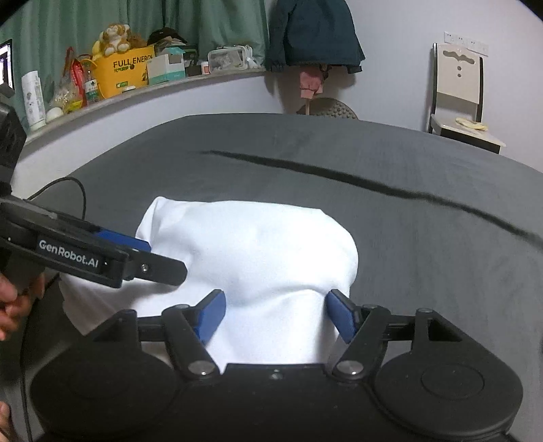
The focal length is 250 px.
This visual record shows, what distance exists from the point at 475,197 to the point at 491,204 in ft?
0.099

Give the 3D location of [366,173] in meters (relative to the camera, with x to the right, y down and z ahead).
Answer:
(0.128, -0.093, 0.344)

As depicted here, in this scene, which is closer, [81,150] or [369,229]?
[369,229]

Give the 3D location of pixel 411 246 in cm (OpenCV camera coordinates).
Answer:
(13.2, 0.8, 22.6)

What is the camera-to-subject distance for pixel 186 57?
1.107m

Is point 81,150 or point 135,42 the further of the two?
point 135,42

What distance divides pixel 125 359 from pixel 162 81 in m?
1.287

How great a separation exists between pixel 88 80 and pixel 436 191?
51.44 inches

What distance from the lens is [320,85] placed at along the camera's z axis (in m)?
1.332

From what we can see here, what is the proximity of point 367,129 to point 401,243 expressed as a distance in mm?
415

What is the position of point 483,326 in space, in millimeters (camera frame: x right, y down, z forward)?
(167, 72, 146)

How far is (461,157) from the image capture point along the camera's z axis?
1.392ft

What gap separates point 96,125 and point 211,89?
0.573 meters

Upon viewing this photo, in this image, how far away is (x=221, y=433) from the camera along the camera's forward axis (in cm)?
3.9

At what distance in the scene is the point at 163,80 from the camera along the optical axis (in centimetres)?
94.9

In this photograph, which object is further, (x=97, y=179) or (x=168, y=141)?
(x=168, y=141)

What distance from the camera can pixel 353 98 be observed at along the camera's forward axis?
61.27 inches

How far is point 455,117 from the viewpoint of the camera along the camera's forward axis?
126.4 centimetres

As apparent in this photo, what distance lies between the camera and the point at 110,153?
54.3 centimetres

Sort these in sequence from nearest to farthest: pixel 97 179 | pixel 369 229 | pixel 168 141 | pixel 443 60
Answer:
pixel 369 229 < pixel 97 179 < pixel 168 141 < pixel 443 60

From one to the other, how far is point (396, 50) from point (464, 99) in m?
0.564

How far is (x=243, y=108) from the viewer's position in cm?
122.2

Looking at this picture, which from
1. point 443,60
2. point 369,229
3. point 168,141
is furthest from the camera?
point 443,60
